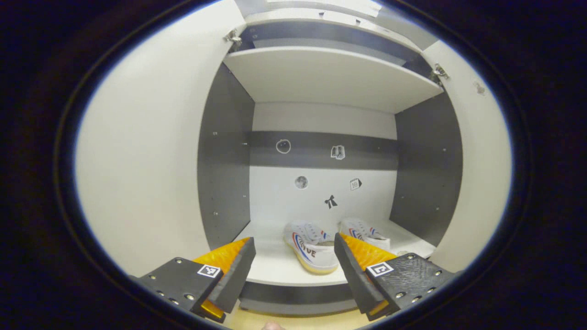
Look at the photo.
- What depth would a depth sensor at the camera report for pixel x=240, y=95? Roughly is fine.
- 315 mm
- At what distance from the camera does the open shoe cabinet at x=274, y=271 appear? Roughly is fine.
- 201 mm
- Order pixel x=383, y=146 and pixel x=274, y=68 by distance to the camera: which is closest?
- Pixel x=274, y=68
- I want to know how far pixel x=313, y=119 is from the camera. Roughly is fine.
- 432 mm
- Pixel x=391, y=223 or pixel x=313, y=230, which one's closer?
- Pixel x=313, y=230
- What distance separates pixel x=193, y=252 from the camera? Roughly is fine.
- 131 mm
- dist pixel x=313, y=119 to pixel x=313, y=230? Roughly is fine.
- 359 mm
